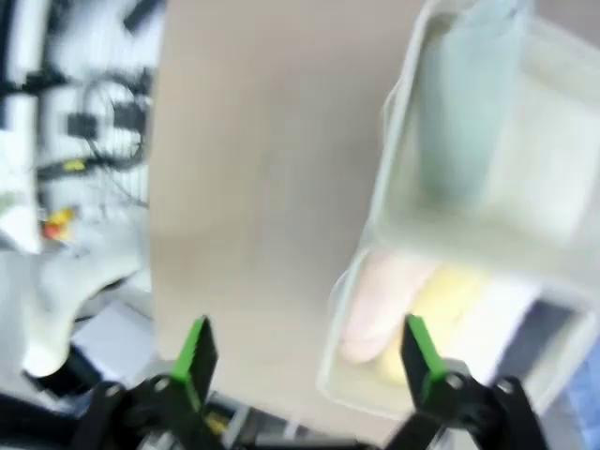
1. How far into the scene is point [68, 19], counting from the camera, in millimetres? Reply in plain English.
Looking through the camera, point [68, 19] is about 552mm away.
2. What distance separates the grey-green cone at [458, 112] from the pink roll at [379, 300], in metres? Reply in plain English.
Between the grey-green cone at [458, 112] and the pink roll at [379, 300], the distance is 0.228m.
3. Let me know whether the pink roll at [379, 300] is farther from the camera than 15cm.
yes
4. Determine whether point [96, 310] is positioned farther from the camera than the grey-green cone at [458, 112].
yes
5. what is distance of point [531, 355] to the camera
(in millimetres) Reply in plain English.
In camera coordinates, point [531, 355] has a depth of 347mm.
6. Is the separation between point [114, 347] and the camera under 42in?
no
